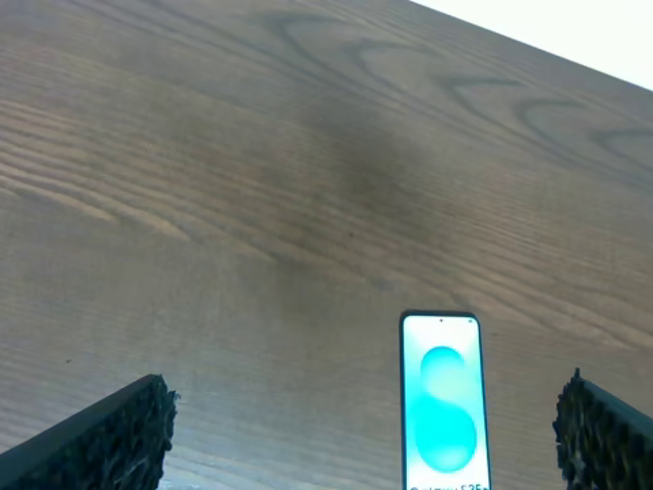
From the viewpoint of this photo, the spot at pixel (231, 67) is 45 cm away.
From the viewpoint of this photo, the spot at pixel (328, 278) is 40 cm away.
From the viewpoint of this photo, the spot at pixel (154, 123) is 42 cm away.
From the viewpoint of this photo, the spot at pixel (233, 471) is 34 cm away.
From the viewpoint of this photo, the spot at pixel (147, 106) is 42 cm away.
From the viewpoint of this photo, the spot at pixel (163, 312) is 37 cm away.
